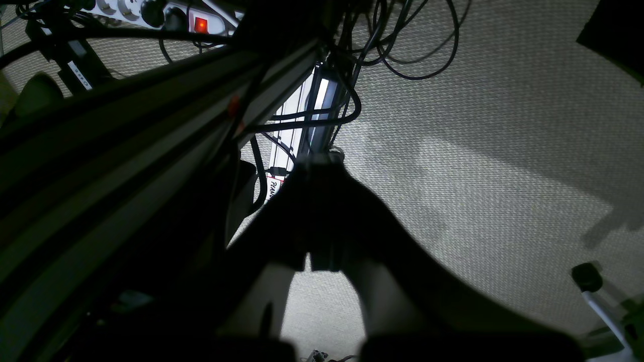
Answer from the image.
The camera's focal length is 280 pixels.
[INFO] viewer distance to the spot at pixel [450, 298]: 54mm.
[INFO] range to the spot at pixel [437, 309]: 51mm.
